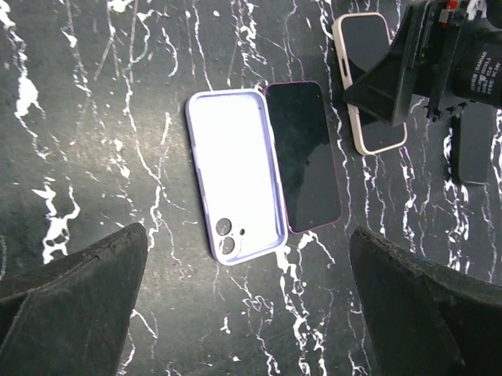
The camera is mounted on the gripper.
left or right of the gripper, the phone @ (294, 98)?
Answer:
right
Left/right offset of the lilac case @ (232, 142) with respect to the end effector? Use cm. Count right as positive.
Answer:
-1.6
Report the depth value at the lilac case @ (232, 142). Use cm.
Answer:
30.5
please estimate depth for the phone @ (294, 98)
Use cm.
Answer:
33.1
